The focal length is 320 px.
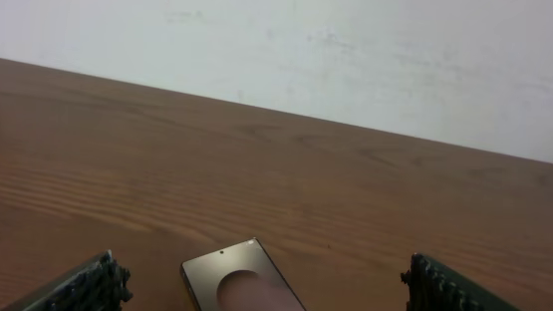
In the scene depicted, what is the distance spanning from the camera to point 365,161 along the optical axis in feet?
1.689

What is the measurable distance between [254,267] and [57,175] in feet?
0.808

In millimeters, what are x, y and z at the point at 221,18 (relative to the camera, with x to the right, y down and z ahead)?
(-93, -233, 550)

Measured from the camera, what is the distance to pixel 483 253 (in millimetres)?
379

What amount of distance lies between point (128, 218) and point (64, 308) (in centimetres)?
27.5

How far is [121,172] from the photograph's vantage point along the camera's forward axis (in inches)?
14.90

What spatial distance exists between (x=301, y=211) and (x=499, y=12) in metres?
0.479

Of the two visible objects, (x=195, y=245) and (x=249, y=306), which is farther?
(x=195, y=245)

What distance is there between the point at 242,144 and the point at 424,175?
0.957 feet

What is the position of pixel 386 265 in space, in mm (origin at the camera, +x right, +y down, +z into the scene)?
(113, 114, 333)

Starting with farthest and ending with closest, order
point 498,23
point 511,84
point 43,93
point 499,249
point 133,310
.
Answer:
1. point 511,84
2. point 498,23
3. point 43,93
4. point 499,249
5. point 133,310

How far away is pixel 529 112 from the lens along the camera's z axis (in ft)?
2.042

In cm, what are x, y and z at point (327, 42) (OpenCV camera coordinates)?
(8.8, -19.7, 56.4)

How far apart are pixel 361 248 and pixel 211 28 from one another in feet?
1.421

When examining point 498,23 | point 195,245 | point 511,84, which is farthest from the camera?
point 511,84

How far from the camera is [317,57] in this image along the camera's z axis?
1.900 ft

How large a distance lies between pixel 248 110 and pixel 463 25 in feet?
1.300

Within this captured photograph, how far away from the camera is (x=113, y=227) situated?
0.308m

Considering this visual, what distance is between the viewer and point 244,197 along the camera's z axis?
0.384 meters

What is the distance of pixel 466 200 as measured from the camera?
47.2 cm

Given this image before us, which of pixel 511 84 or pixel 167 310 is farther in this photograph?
pixel 511 84

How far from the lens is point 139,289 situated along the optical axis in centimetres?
25.9
